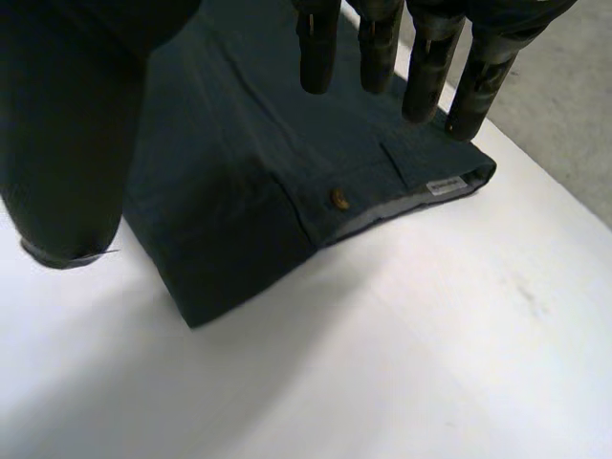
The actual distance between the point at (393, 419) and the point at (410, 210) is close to 19 centimetres.
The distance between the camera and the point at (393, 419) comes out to 21 centimetres.
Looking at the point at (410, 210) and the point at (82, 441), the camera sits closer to the point at (82, 441).
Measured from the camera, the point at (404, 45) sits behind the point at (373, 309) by 46 centimetres.
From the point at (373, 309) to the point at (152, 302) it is 14 centimetres.
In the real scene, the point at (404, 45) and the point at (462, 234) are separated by 50 centimetres, point to point.
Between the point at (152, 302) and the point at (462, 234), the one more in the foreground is the point at (152, 302).
